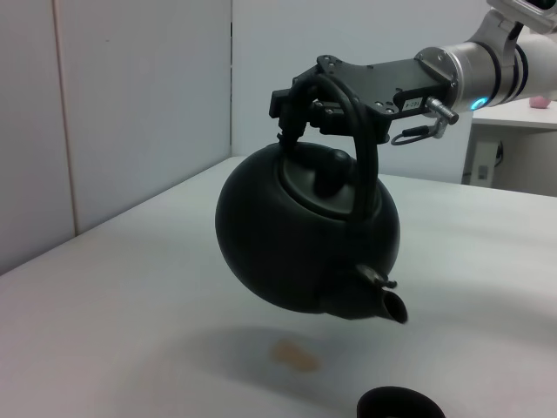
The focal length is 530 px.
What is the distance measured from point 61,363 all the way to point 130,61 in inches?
15.64

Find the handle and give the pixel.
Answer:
(357, 140)

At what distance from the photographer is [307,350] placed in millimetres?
418

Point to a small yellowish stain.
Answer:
[291,353]

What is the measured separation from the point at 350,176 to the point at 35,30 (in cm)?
36.3

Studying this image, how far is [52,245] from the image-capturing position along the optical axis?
1.922 feet

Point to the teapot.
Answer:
(305, 245)

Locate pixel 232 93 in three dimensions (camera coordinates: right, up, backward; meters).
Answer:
(-0.070, 0.207, -0.933)

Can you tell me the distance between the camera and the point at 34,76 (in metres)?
0.525

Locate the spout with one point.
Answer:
(383, 300)

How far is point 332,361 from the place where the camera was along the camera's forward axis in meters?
0.406

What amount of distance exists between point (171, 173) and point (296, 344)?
431 mm

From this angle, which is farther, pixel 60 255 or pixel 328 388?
pixel 60 255

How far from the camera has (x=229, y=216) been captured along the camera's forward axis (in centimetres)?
34.9

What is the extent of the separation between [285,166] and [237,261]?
7.0 centimetres

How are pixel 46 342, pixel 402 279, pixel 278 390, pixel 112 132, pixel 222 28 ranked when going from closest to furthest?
pixel 278 390 → pixel 46 342 → pixel 402 279 → pixel 112 132 → pixel 222 28

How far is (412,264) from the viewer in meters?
0.567

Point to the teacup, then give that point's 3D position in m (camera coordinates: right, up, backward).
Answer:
[400,405], at (0.081, -0.123, -0.338)

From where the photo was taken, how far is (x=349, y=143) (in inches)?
35.25

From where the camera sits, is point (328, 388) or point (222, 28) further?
point (222, 28)

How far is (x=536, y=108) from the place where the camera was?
193.0 cm

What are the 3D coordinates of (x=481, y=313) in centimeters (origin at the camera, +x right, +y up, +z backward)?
(18.7, -9.1, -47.8)
